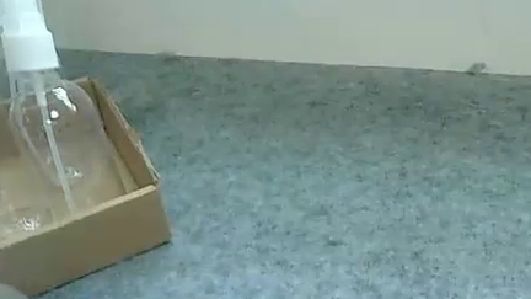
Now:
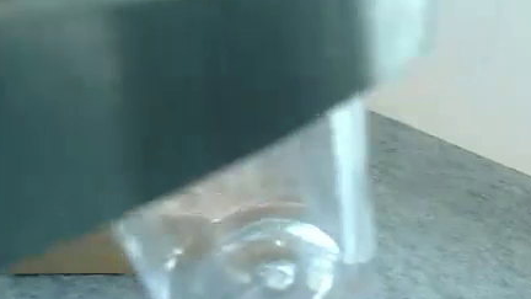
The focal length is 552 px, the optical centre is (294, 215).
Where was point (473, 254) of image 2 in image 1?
[326, 161]
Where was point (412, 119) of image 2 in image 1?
[242, 52]
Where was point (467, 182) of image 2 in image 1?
[308, 95]
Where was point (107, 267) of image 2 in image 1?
out of view
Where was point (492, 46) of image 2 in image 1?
out of view
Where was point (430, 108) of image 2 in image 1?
[254, 36]
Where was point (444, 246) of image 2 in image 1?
[298, 164]
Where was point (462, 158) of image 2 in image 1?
[299, 72]
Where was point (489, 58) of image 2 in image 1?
out of view
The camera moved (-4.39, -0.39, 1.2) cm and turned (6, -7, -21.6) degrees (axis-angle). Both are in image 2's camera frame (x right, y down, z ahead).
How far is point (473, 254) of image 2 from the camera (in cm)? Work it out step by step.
In image 1: (326, 161)
Lens distortion: small
Without the rotation = (326, 161) rotated by (-6, 7, 21.6) degrees = (400, 246)
Shift in x = 400 - 473 = -73 px
Pixels from centre = 400 - 294 = 106 px
Depth = (focal length × move right - pixels from centre × move ahead) / shift = (552 × (-4.39) - 106 × 1.2) / (-73) = (-2423.28 - 127.2) / (-73) = -2550.48 / (-73) = 34.9 cm
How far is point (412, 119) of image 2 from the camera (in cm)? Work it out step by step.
In image 1: (242, 52)
Lens distortion: small
Without the rotation = (242, 52) rotated by (-6, 7, 21.6) degrees = (360, 117)
Shift in x = 360 - 412 = -52 px
Pixels from centre = 360 - 294 = 66 px
Depth = (focal length × move right - pixels from centre × move ahead) / shift = (552 × (-4.39) - 66 × 1.2) / (-52) = (-2423.28 - 79.2) / (-52) = -2502.48 / (-52) = 48.1 cm
